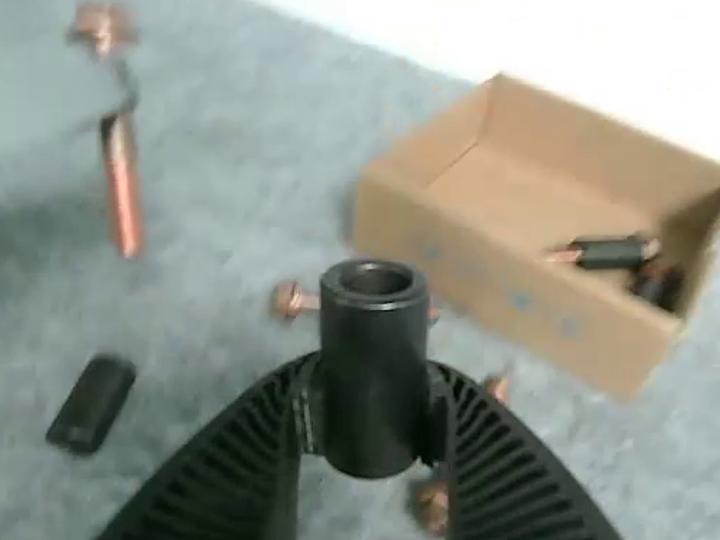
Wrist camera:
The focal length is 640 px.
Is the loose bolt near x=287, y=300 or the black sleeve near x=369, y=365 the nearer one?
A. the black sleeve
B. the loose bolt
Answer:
A. the black sleeve
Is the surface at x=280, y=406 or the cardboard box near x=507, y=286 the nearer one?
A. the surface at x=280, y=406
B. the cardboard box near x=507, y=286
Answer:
A. the surface at x=280, y=406
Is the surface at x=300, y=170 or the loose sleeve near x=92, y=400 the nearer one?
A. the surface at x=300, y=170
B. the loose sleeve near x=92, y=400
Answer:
B. the loose sleeve near x=92, y=400
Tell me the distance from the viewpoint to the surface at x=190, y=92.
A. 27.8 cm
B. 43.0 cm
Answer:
B. 43.0 cm
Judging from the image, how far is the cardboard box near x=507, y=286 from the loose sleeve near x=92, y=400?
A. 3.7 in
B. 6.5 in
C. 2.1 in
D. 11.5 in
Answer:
B. 6.5 in
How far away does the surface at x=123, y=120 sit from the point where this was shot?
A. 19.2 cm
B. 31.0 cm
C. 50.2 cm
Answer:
A. 19.2 cm
